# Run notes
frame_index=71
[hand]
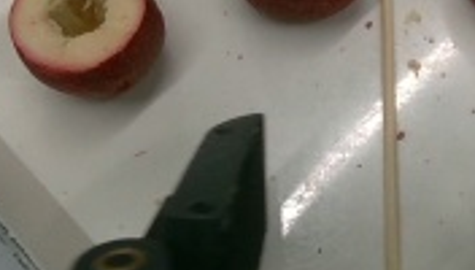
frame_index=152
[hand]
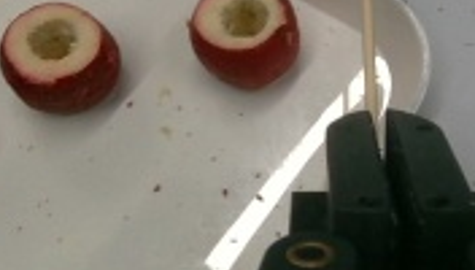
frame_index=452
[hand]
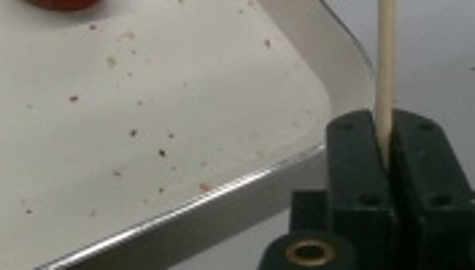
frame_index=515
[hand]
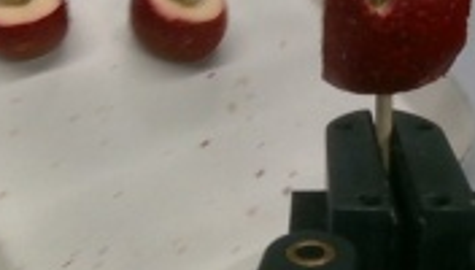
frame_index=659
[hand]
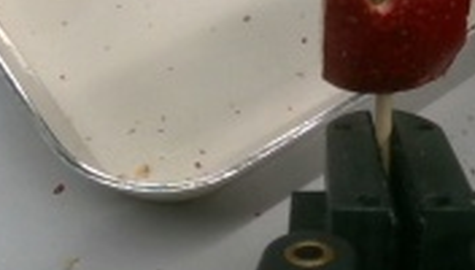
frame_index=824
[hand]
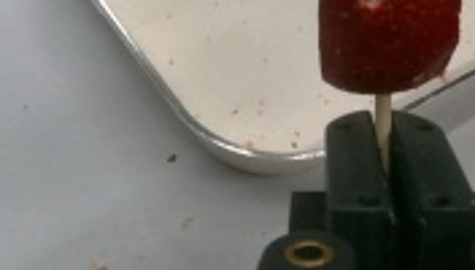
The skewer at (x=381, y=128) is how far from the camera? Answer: It's about 9.2 cm away.
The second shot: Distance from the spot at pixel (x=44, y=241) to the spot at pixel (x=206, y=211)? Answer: Just about 4.4 cm.
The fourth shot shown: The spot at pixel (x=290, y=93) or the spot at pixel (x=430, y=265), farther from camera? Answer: The more distant is the spot at pixel (x=290, y=93).
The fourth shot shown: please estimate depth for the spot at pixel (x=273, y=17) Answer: Looks like 21.9 cm.
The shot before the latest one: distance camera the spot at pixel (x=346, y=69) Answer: 8.4 cm or so.
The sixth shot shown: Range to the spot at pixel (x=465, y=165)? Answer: It's 16.8 cm away.
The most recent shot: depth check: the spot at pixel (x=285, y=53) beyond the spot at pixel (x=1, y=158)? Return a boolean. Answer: True
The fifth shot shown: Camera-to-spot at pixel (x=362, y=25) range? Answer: It's 7.9 cm away.
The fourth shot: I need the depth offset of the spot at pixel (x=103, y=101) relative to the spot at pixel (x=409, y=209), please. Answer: by 10.6 cm
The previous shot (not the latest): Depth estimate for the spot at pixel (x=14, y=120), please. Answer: 16.0 cm, roughly.
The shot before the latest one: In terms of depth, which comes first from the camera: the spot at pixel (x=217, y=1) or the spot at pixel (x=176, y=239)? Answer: The closer one is the spot at pixel (x=176, y=239).
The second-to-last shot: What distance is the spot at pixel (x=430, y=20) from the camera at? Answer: Depth: 7.8 cm.
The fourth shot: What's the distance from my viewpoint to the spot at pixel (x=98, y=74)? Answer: 18.9 cm or so.
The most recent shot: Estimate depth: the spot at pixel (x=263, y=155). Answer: It's about 14.2 cm away.
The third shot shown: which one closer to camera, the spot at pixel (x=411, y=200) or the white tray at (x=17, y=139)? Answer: The spot at pixel (x=411, y=200) is closest.
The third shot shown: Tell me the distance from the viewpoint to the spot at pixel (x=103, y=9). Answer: I'd say 18.9 cm.
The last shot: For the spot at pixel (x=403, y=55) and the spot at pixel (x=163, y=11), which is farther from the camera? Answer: Looks like the spot at pixel (x=163, y=11).
